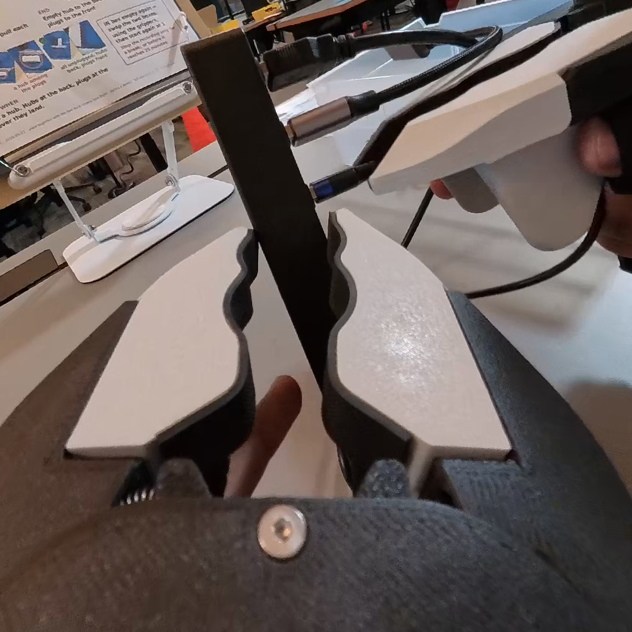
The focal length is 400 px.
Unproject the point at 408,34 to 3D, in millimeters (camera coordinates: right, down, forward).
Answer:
(36, -110, 144)

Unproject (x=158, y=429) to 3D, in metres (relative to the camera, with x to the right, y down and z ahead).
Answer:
(-0.026, 0.018, 0.068)

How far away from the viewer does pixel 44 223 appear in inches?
121.97

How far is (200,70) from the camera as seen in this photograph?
0.115m

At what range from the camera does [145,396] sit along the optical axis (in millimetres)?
73

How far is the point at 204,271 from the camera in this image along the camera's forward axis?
0.101m

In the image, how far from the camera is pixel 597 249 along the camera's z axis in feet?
0.867

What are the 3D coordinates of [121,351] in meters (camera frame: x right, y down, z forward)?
(-0.039, 0.006, 0.080)

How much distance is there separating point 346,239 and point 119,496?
0.264 feet

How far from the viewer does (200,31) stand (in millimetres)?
423

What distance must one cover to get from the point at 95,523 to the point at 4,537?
0.044ft

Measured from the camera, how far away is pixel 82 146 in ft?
1.190

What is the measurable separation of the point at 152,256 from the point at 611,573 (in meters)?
0.465

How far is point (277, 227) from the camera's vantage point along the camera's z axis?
0.421 ft

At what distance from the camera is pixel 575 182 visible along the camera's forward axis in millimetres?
127
